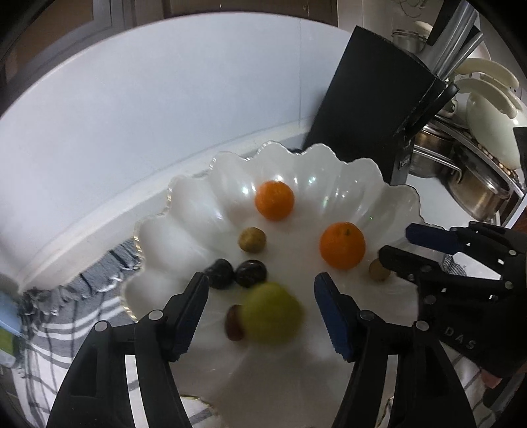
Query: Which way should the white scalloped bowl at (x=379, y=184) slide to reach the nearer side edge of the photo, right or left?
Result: Right.
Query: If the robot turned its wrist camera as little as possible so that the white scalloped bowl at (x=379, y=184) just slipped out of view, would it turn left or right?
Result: Left.
